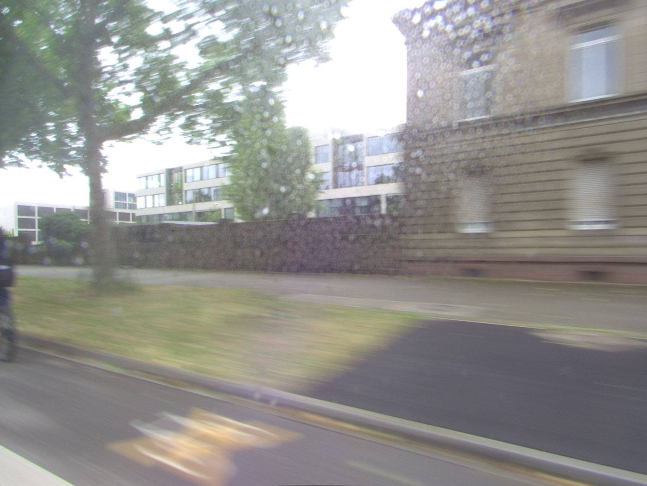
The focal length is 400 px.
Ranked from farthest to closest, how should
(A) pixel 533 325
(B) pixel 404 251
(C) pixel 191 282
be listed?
(B) pixel 404 251 → (C) pixel 191 282 → (A) pixel 533 325

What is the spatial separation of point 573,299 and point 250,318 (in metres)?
7.51

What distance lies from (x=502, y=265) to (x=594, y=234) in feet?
8.90

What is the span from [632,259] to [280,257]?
12994mm

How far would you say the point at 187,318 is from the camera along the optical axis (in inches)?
297

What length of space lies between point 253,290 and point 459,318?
6.09 meters

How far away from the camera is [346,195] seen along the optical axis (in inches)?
2185

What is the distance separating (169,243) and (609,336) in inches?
844

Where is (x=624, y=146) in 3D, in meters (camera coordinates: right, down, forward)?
(8.83, -2.71, 11.87)

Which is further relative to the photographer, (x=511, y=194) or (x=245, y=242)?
(x=245, y=242)

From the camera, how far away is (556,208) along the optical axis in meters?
12.8

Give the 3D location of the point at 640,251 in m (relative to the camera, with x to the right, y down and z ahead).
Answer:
(9.19, 0.25, 11.70)

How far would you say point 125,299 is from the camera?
1019 centimetres

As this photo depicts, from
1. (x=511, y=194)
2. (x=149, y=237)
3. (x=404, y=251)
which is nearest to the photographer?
(x=511, y=194)

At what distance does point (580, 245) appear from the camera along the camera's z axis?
40.8 ft

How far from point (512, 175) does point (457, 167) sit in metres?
1.83

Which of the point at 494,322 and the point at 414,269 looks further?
the point at 414,269

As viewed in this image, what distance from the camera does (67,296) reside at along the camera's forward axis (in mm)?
10469

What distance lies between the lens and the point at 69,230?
30.3m

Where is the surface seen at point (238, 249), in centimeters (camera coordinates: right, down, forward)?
(-433, 30, 2005)

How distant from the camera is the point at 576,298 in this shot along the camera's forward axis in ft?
31.7

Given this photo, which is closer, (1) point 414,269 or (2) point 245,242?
(1) point 414,269

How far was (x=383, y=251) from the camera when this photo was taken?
1590 centimetres
